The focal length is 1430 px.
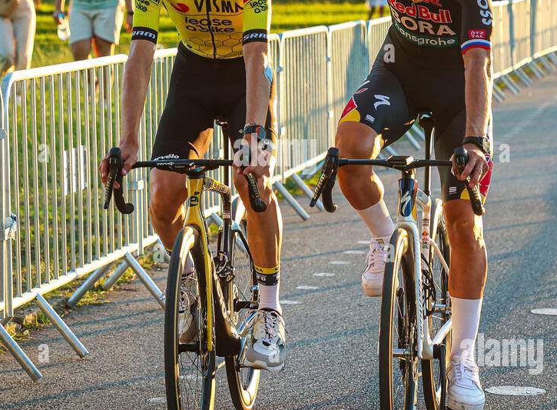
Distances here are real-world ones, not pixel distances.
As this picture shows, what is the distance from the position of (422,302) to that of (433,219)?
417mm

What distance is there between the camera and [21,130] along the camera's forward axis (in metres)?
7.56

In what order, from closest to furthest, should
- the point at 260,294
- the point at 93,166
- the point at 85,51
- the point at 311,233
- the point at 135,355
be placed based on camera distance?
the point at 260,294
the point at 135,355
the point at 93,166
the point at 311,233
the point at 85,51

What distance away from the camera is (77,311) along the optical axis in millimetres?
7965

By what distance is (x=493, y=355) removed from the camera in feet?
22.5

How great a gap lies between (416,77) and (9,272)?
7.60 ft

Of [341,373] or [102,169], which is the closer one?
[102,169]

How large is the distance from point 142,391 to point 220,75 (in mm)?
1476

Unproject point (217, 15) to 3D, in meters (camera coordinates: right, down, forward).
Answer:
(-0.25, -0.77, 5.79)

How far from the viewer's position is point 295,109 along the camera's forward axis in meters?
11.8

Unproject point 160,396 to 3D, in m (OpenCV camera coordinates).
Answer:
(-0.52, 0.84, 6.28)

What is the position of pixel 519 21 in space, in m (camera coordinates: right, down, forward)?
(3.84, -2.92, 22.71)

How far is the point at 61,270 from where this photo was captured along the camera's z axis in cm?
772

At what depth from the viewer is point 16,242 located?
7089mm

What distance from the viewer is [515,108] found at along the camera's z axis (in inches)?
759

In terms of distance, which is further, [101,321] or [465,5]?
[101,321]

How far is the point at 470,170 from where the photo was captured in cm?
477

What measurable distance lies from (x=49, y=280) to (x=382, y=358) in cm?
311

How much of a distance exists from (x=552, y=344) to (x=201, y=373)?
2.42 m

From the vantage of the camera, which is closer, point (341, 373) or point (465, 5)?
point (465, 5)

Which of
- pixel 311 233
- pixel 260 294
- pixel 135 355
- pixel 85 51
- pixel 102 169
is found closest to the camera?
pixel 102 169

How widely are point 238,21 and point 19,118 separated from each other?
2.09 m

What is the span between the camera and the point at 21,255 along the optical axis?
320 inches
